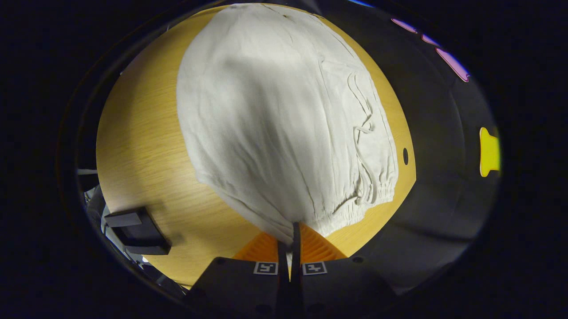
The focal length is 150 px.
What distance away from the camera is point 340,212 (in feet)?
0.50

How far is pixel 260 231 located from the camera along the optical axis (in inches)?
4.72

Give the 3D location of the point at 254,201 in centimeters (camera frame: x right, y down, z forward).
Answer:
(-2.6, 3.7, 11.3)

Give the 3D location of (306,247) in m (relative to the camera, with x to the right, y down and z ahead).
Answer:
(0.016, 0.070, 0.087)

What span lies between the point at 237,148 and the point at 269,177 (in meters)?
0.04

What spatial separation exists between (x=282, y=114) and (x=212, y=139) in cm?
7.2

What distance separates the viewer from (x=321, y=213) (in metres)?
0.14

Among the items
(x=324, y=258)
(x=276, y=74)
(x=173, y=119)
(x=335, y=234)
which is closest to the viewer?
(x=324, y=258)

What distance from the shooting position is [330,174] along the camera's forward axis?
0.491ft

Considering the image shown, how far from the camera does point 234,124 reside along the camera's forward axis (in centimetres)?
11.0

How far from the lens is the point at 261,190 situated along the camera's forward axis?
118mm

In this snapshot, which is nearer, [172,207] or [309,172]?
[172,207]

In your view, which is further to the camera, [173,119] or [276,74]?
[276,74]

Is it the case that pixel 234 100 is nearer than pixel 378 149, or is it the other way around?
pixel 234 100

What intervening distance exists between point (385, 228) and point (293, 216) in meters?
0.51

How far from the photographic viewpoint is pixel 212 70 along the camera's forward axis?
0.338 ft

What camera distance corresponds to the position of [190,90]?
0.09 m

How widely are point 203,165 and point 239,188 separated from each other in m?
0.04

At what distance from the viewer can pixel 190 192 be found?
0.321 ft

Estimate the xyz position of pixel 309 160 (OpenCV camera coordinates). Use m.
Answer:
(0.025, -0.003, 0.141)

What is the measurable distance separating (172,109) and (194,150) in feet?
0.18

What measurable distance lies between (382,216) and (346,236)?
141mm

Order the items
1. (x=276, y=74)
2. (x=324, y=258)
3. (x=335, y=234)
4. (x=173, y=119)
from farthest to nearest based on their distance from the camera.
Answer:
(x=335, y=234), (x=276, y=74), (x=173, y=119), (x=324, y=258)
